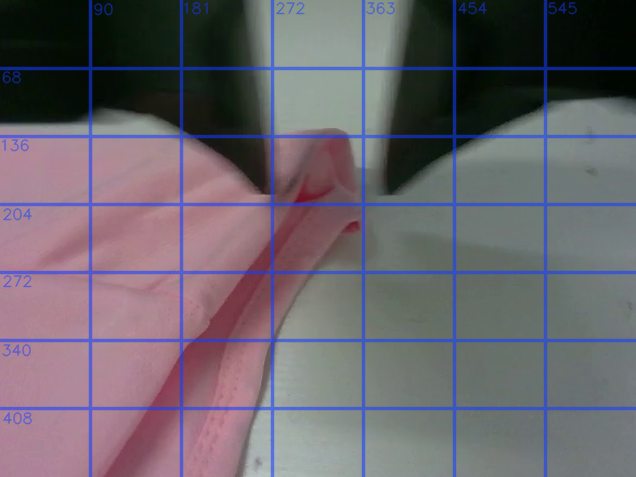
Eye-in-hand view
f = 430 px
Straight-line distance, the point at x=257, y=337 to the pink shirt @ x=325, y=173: 7 cm.
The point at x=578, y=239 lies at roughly 15 cm from the camera.
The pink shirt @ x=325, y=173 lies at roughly 18 cm from the camera.
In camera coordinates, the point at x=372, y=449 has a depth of 12 cm.
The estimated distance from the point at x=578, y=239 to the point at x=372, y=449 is 10 cm.
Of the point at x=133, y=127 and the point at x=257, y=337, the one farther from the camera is the point at x=133, y=127.
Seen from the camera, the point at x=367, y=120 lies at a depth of 20 cm.
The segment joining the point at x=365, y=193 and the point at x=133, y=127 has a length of 13 cm.
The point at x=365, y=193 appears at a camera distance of 17 cm.
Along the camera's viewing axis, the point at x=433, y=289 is 14 cm out.
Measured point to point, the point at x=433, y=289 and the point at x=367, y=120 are 9 cm apart.
